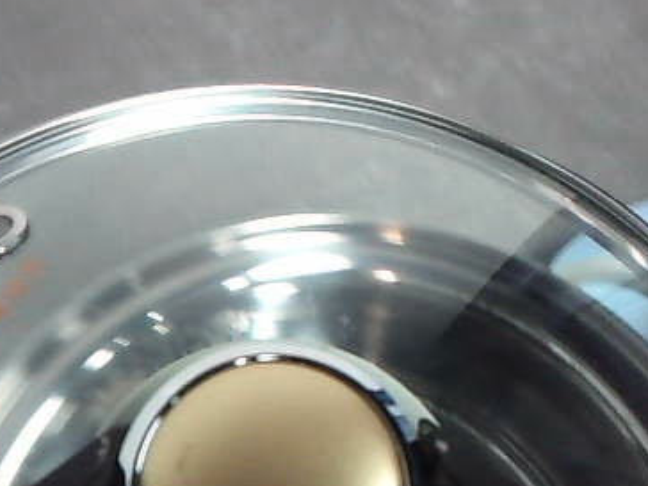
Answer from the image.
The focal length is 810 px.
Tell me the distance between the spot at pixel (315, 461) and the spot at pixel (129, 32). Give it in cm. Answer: around 50.8 centimeters
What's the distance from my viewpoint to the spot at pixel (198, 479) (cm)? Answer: around 10.6 centimeters
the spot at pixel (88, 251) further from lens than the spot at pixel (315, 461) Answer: yes
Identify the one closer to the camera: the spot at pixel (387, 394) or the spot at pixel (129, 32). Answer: the spot at pixel (387, 394)
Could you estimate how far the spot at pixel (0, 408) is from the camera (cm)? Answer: around 15.6 centimeters
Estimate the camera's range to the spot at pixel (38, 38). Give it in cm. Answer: around 56.0 centimeters
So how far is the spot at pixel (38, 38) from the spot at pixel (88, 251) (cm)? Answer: around 44.2 centimeters
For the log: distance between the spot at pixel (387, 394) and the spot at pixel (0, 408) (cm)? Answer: around 8.4 centimeters
